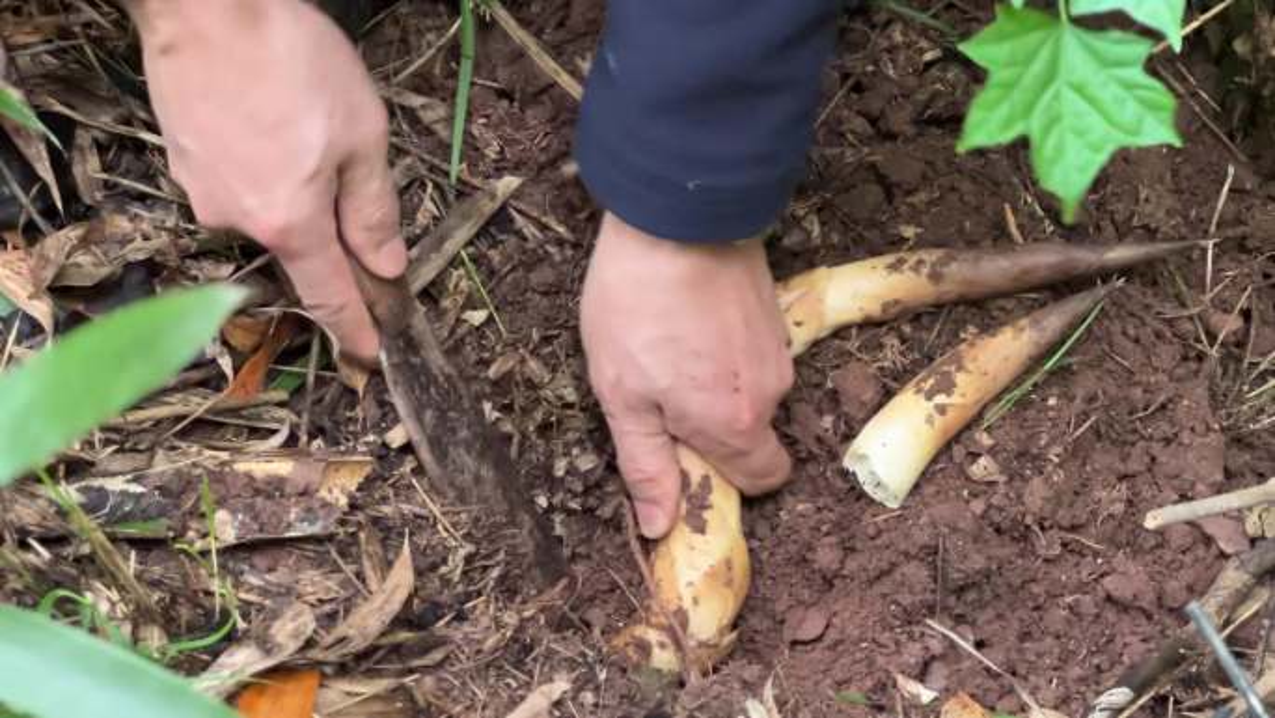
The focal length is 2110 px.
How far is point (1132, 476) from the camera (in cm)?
97.0
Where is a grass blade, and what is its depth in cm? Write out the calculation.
Location: (1039, 372)
Edge pixels: (983, 428), (1104, 303)
Apparent span = √((1104 - 983)² + (428 - 303)²) = 174 px
Actual span ≈ 8.1 cm
Distance = focal length × actual span / apparent span = 2110 × 8.1 / 174 = 98.2 cm
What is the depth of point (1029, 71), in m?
0.83
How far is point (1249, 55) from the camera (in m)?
1.00
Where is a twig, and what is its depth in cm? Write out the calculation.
Location: (194, 411)
Edge pixels: (105, 424), (286, 396)
Apparent span = √((286 - 105)² + (424 - 396)²) = 183 px
Actual span ≈ 8.0 cm
Distance = focal length × actual span / apparent span = 2110 × 8.0 / 183 = 92.2 cm
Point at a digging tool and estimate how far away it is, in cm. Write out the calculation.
Location: (452, 424)
Edge pixels: (351, 260), (548, 584)
Apparent span = √((548 - 351)² + (584 - 260)²) = 379 px
Actual span ≈ 17.2 cm
Distance = focal length × actual span / apparent span = 2110 × 17.2 / 379 = 95.8 cm
